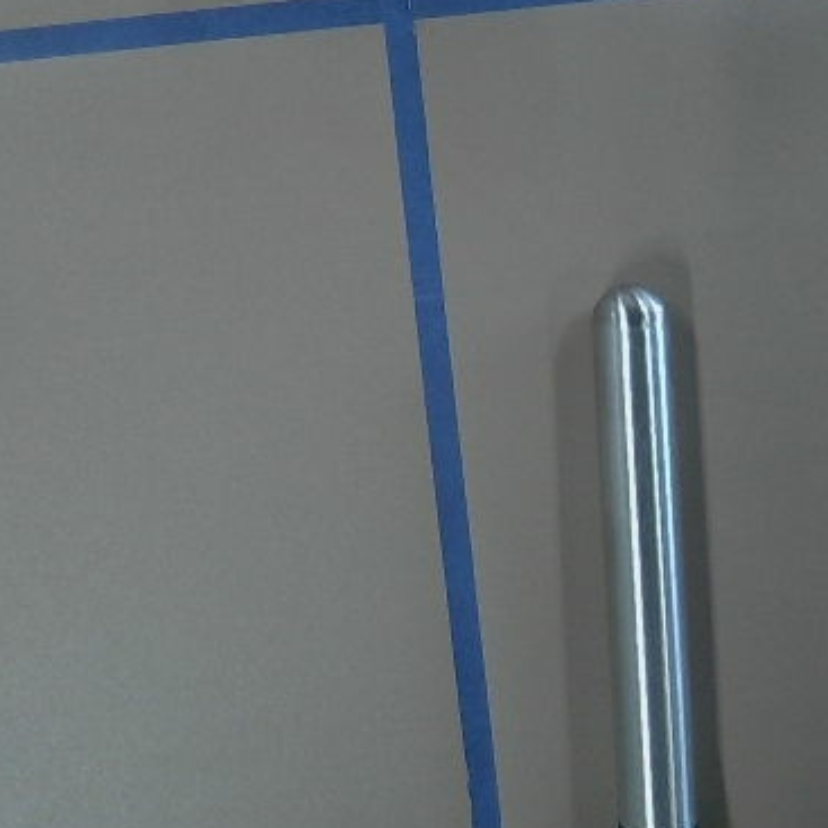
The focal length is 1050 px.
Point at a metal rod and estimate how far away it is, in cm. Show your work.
Pixel: (637, 459)
Edges: (608, 565), (682, 561)
Apparent size = √((682 − 608)² + (565 − 561)²) = 74 px
Real size ≈ 2.4 cm
Depth = focal length × real size / apparent size = 1050 × 2.4 / 74 = 34.1 cm
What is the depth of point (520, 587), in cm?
34.8
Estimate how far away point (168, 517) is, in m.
0.34
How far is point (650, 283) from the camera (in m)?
0.34
